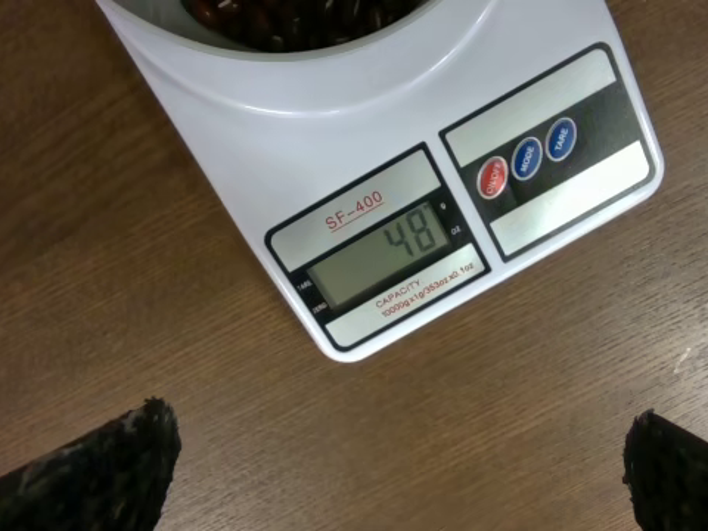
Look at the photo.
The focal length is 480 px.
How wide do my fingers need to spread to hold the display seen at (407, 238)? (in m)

My estimate is 0.017 meters.

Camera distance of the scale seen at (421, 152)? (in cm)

17.2 centimeters.

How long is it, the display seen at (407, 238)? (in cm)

It's 5.2 centimeters long.

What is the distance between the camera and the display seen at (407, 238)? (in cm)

Roughly 18.0 centimeters.

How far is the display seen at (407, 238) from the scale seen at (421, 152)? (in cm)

It's about 3.2 centimeters.

